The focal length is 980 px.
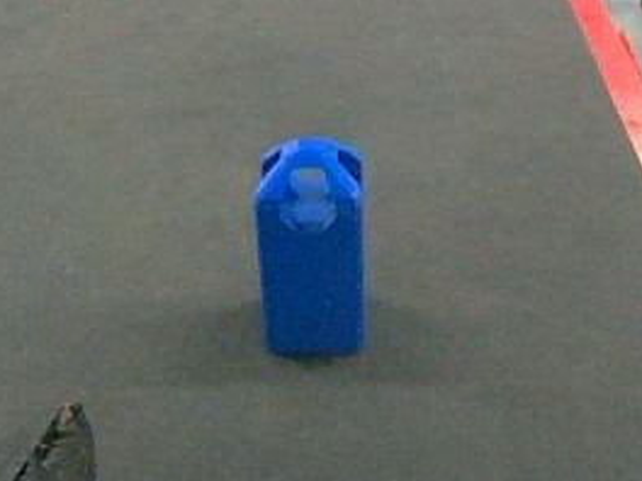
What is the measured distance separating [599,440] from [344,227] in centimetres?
13.9

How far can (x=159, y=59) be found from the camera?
2.576 feet

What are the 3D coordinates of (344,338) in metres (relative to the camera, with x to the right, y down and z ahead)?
(0.012, 0.045, 0.444)

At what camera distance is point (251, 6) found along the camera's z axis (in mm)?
891

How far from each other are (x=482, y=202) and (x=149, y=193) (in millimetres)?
199

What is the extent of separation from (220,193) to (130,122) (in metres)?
0.131

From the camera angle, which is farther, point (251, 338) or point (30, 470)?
point (251, 338)

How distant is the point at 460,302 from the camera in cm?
48.3

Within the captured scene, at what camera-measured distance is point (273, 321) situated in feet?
1.446

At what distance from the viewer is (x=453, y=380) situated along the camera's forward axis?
43.2 centimetres

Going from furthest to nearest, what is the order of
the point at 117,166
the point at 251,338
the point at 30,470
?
the point at 117,166
the point at 251,338
the point at 30,470

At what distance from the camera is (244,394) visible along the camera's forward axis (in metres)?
0.429

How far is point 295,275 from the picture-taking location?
0.427 metres

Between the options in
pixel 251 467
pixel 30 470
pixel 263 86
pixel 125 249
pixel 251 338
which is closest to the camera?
pixel 30 470

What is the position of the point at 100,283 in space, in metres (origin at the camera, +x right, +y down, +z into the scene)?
(-0.111, 0.022, 0.508)

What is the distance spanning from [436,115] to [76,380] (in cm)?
33.9

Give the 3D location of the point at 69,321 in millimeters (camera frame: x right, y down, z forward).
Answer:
(-120, 39, 482)

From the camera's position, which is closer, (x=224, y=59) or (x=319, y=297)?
(x=319, y=297)

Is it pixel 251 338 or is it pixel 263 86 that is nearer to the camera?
pixel 251 338

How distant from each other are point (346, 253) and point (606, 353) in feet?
0.435

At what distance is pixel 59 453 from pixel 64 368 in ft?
1.227

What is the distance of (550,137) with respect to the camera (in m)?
0.647

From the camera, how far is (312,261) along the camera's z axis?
1.388 feet
